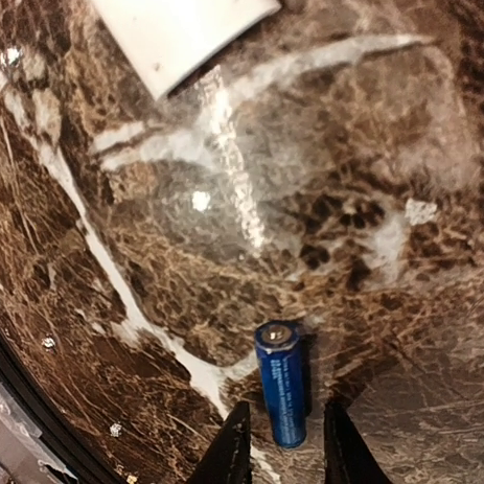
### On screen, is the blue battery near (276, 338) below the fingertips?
no

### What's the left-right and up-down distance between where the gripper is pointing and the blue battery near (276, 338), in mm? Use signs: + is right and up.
-3, 32

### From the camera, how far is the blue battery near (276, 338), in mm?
79

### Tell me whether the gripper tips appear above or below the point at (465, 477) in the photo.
above

